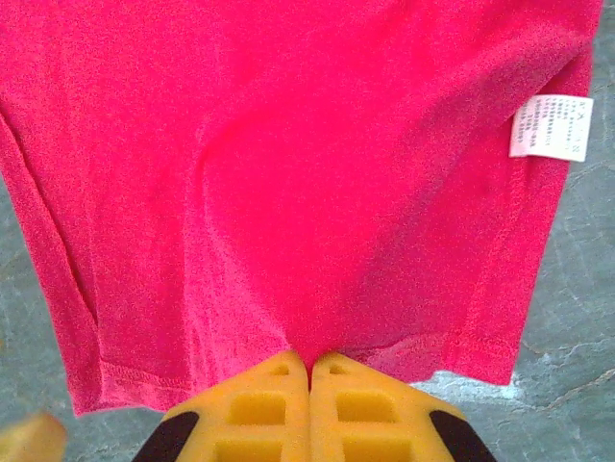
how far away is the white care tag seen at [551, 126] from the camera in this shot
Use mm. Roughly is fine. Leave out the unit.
171

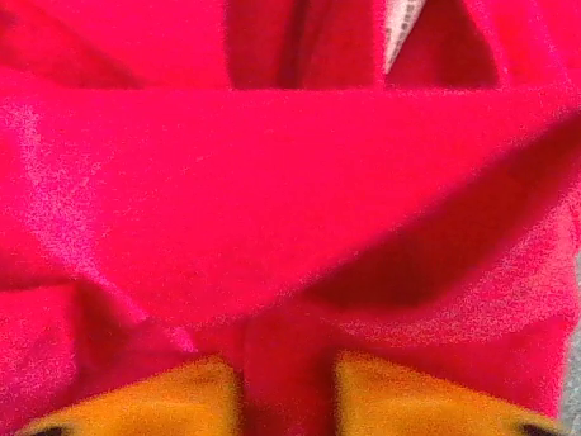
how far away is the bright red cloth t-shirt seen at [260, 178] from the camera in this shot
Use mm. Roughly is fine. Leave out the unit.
80

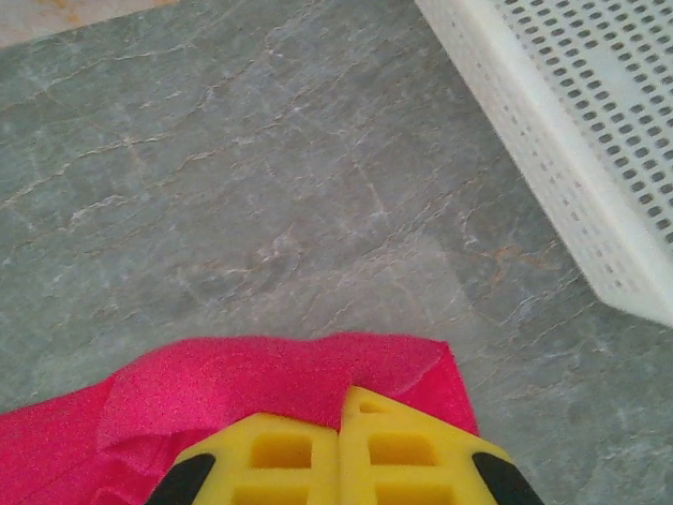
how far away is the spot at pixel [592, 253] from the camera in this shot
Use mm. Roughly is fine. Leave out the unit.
221

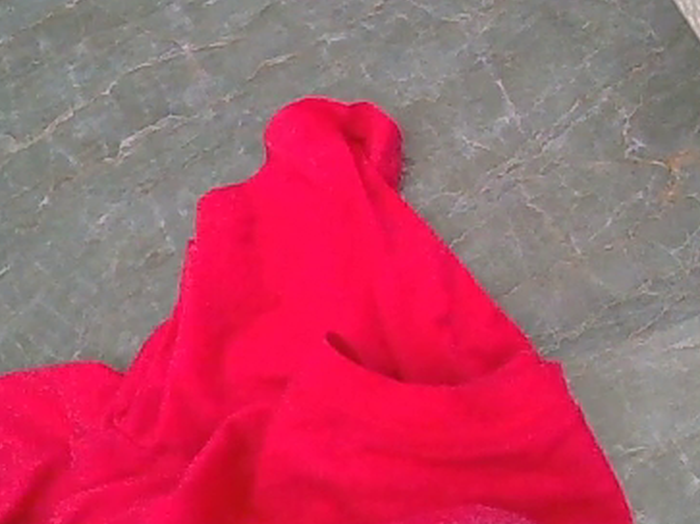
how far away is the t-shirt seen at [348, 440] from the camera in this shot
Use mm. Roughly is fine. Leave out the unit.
309

